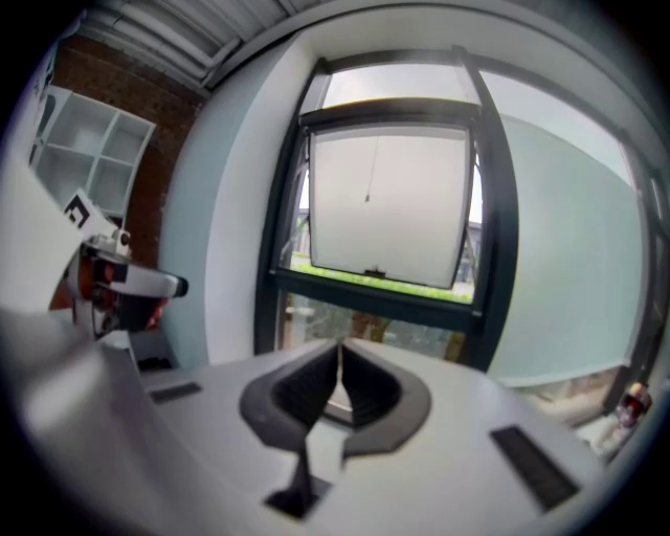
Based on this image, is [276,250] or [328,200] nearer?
[276,250]

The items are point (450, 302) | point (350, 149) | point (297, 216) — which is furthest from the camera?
point (297, 216)

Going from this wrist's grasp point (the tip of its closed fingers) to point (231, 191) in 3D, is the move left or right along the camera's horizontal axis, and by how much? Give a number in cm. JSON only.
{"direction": "left", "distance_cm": 39.0}

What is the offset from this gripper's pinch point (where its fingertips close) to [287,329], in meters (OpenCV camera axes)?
(-0.326, 0.392, 0.864)

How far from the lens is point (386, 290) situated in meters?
0.523

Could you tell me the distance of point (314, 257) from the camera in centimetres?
97.9

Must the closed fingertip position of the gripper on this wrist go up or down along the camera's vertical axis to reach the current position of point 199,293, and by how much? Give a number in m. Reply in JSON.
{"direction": "down", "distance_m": 0.066}

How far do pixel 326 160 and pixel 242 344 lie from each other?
1.048m

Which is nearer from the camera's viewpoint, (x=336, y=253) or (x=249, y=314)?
(x=249, y=314)

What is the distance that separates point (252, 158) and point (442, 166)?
83.3cm

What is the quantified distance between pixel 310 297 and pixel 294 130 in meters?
0.831

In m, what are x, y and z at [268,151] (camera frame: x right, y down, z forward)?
(-0.319, -0.512, 0.606)

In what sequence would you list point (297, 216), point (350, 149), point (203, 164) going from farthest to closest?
point (297, 216) → point (350, 149) → point (203, 164)

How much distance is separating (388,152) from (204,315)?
1.054 metres

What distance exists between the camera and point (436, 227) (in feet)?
2.208

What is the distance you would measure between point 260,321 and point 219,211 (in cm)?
52.8

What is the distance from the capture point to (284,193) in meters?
0.685

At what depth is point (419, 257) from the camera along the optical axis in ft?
2.442

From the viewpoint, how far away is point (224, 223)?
19.74 inches

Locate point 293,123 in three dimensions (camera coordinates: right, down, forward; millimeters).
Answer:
(-231, -731, 654)

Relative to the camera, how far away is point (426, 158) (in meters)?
0.596

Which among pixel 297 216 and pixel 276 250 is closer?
pixel 276 250

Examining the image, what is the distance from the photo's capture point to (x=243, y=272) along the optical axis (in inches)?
24.45

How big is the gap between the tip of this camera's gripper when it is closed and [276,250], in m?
0.655

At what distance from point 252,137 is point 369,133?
21.44 inches

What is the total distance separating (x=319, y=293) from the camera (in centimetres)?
61.3

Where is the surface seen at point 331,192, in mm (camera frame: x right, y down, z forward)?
(-35, -388, 832)
